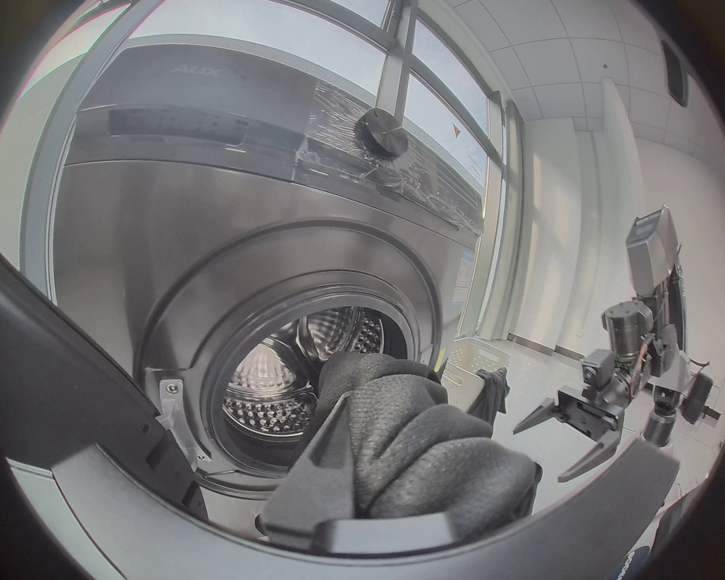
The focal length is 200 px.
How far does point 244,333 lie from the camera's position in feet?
0.52

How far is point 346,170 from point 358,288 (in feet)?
0.41

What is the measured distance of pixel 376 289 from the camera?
242 mm

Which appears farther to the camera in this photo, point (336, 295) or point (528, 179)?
point (528, 179)

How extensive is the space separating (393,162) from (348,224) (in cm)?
8.9

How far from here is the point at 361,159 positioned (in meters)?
0.17

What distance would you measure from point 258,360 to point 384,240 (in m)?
0.44

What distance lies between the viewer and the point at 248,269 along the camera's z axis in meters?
0.15

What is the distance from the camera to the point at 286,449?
0.881ft

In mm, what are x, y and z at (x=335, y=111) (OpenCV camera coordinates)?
(-25, -170, 146)

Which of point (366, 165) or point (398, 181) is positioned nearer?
point (366, 165)

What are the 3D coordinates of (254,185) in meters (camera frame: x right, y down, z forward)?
(-0.084, -0.081, 0.130)

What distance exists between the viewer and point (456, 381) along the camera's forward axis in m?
0.62

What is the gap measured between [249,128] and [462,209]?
1.033ft

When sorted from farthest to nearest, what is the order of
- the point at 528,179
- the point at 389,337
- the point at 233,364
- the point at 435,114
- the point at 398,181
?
the point at 528,179
the point at 435,114
the point at 389,337
the point at 398,181
the point at 233,364

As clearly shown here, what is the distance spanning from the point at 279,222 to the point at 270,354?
0.42 metres

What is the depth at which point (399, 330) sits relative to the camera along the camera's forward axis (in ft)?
0.95

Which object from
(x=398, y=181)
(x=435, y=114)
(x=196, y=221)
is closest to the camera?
(x=196, y=221)

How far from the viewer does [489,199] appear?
1709 mm

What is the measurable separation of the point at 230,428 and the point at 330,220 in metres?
0.30

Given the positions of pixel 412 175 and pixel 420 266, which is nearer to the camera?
pixel 412 175

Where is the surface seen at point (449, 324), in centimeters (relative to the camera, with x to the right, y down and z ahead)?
(17.6, 7.0, 37.1)

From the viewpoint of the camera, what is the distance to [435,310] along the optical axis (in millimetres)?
328
